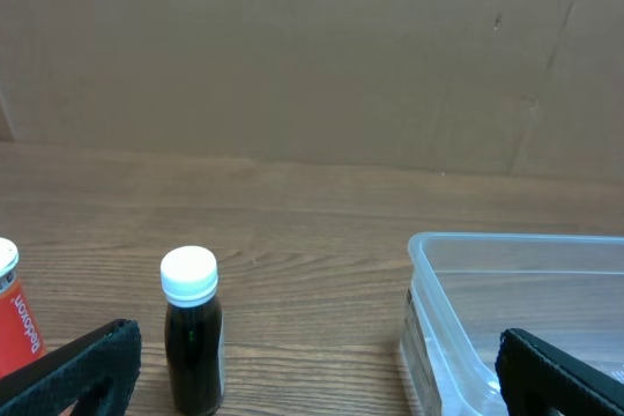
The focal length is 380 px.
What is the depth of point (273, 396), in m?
0.260
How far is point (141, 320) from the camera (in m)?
0.306
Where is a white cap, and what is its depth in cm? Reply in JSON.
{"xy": [190, 276], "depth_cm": 19.5}
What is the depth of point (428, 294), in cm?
22.0
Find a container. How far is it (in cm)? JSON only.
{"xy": [589, 290], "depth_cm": 32.3}
